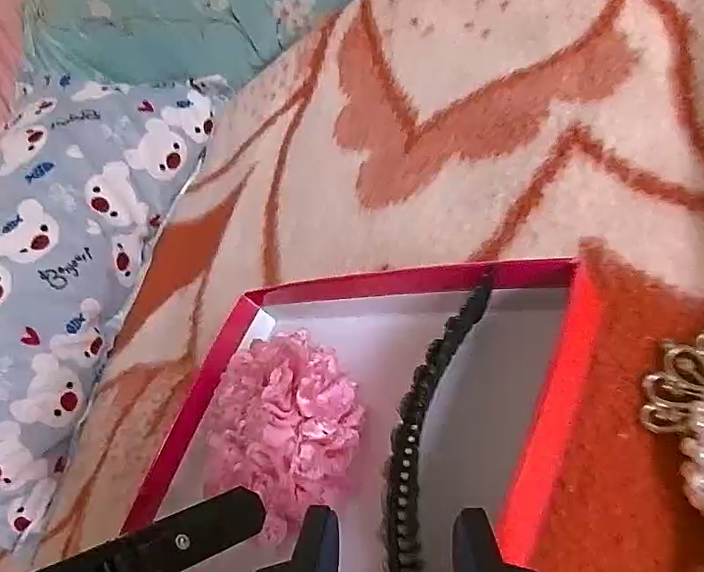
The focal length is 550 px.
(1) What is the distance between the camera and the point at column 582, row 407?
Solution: about 18 cm
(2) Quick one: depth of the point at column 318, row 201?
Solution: about 39 cm
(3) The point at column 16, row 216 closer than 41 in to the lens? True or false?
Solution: true
